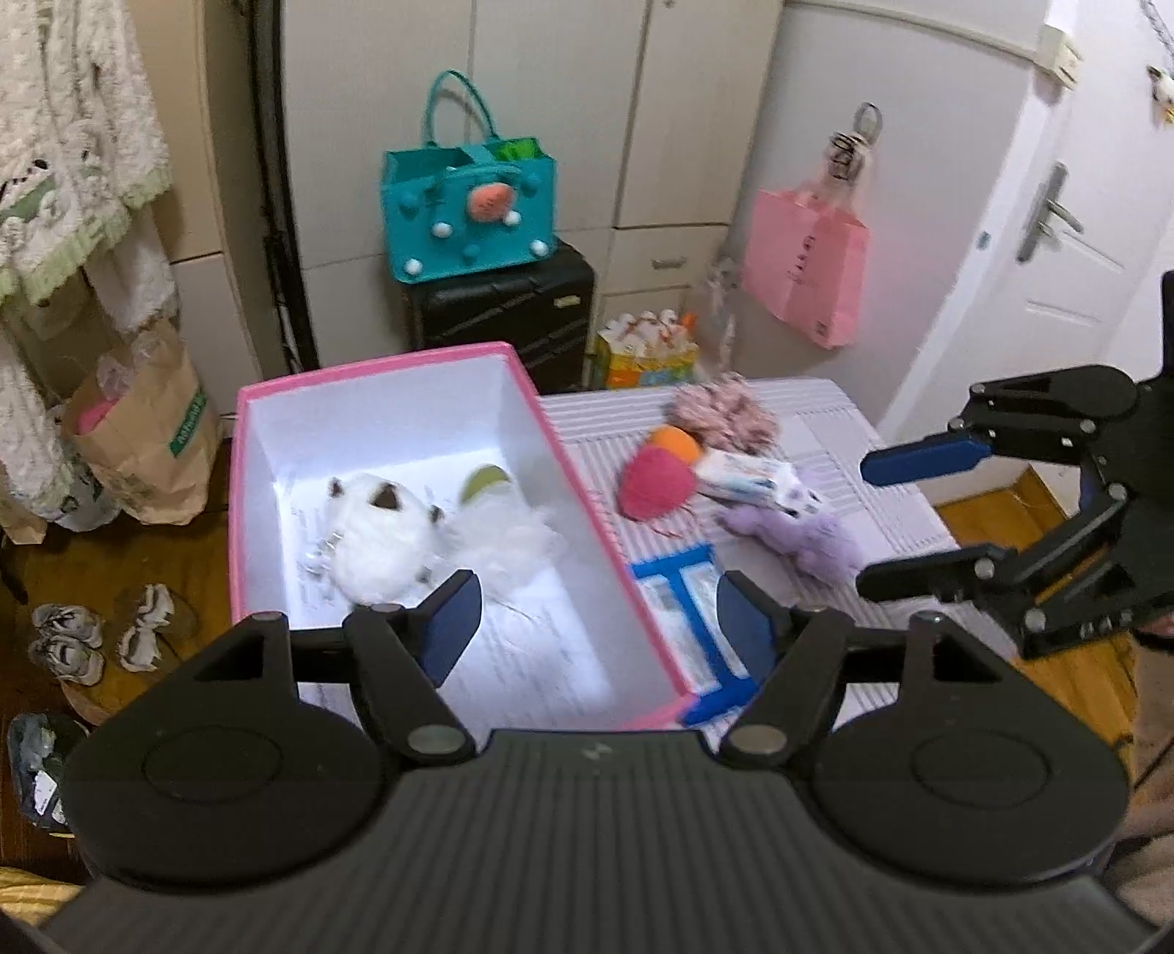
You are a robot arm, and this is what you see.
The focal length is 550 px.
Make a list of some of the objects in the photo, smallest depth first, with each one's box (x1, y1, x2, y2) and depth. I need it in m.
1. white plush toy: [327, 473, 442, 605]; 0.313 m
2. white pink box: [230, 343, 692, 740]; 0.344 m
3. purple plush toy: [721, 488, 865, 586]; 0.405 m
4. pink plush strawberry: [617, 445, 697, 522]; 0.417 m
5. orange ball: [648, 426, 703, 467]; 0.453 m
6. pink scrunchie: [667, 374, 779, 454]; 0.483 m
7. brown paper bag: [62, 321, 220, 525]; 0.760 m
8. black suitcase: [401, 243, 595, 394]; 0.974 m
9. pink paper bag: [743, 191, 869, 349]; 0.999 m
10. clear plastic bag: [682, 257, 740, 374]; 1.336 m

